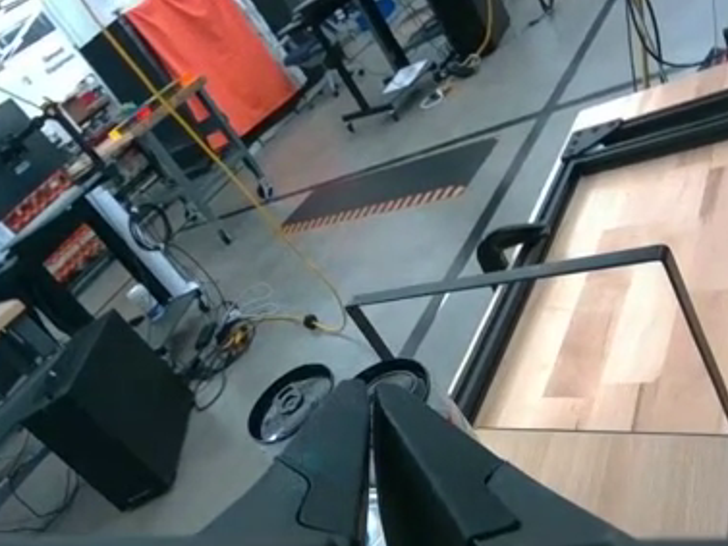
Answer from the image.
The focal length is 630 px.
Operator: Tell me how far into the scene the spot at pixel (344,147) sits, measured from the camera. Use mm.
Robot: It's 4662 mm away.
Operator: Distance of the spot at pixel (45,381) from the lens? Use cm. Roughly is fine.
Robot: Estimated at 232 cm.
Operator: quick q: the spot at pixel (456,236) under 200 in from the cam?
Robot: Yep
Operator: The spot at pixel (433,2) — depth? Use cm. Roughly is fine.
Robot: 459 cm from the camera.
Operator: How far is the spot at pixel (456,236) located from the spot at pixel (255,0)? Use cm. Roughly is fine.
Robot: Approximately 335 cm.
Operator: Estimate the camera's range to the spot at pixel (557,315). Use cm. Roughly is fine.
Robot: 59 cm or so.
